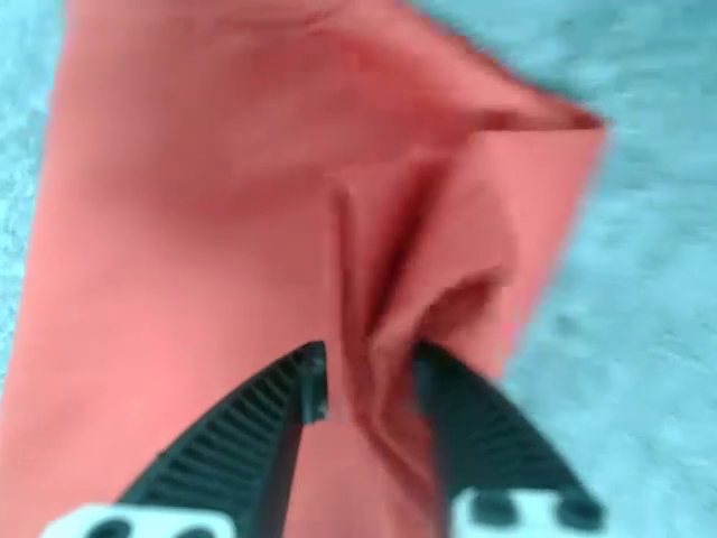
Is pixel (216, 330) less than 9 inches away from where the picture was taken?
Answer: yep
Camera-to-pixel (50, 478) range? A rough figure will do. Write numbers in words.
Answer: seven inches
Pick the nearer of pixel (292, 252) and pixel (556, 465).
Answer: pixel (556, 465)
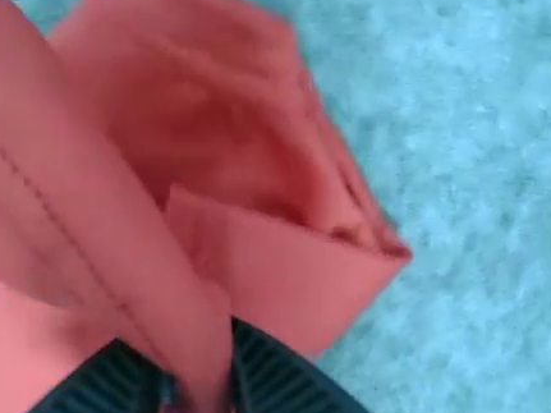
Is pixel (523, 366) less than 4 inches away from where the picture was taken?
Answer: nope
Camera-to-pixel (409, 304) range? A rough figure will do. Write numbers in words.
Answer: eight inches
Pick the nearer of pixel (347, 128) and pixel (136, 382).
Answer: pixel (136, 382)
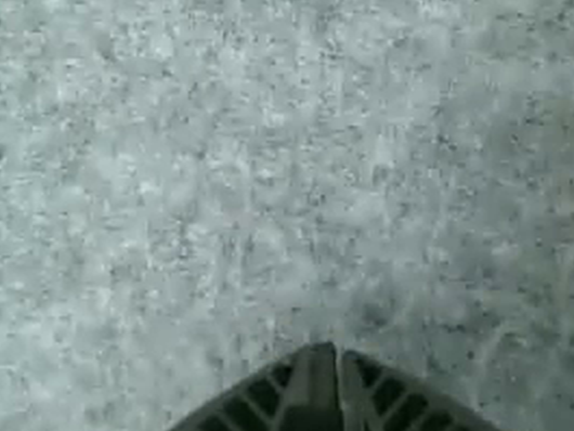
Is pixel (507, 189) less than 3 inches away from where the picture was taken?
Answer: nope
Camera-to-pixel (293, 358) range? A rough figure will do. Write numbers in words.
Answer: five inches
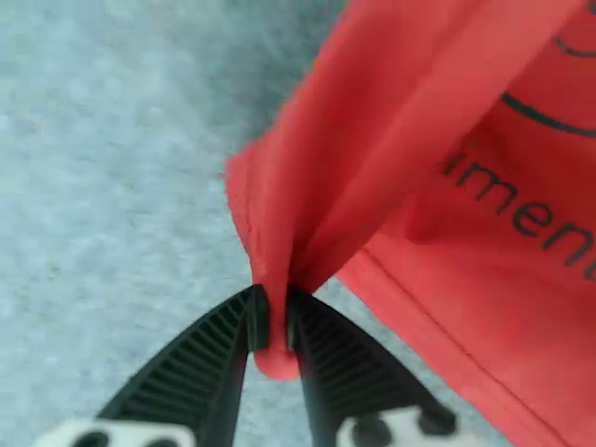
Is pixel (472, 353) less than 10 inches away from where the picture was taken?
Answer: yep
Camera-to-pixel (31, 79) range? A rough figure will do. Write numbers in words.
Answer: eight inches
